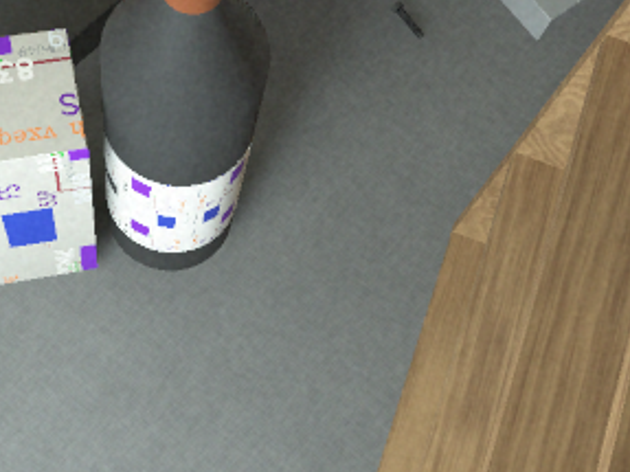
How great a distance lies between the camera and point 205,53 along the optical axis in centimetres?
54.8

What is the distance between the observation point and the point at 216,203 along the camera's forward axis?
69.3cm

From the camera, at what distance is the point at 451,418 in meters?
0.63

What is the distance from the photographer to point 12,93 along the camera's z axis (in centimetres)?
60.0

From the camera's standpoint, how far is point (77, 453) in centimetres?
74.1

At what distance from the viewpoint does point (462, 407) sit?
63.5 cm

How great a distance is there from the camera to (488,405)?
2.093ft

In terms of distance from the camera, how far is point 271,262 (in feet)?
2.64
